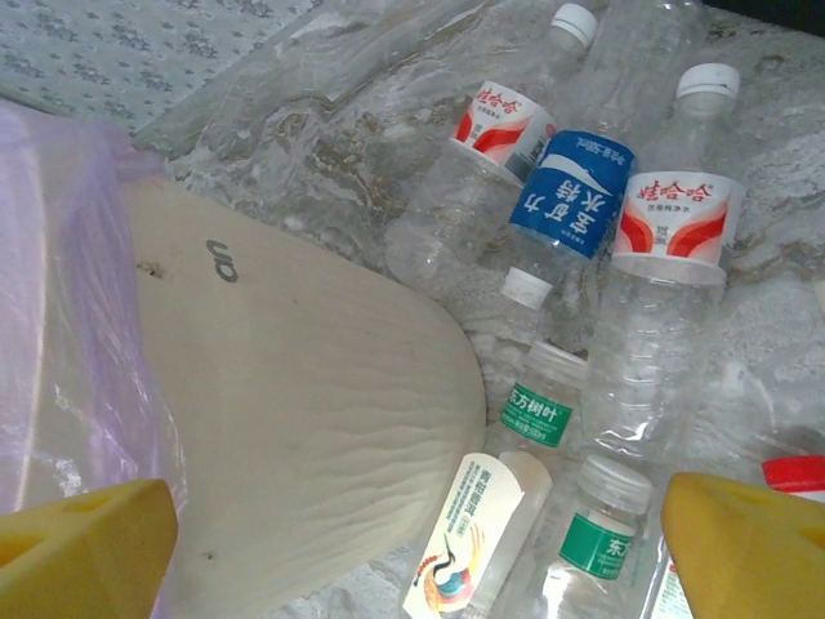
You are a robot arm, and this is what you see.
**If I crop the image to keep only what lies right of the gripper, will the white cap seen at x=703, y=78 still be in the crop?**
yes

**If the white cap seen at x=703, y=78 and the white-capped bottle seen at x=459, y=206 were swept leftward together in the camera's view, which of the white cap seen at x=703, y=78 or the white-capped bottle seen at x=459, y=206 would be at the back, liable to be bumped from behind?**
the white cap

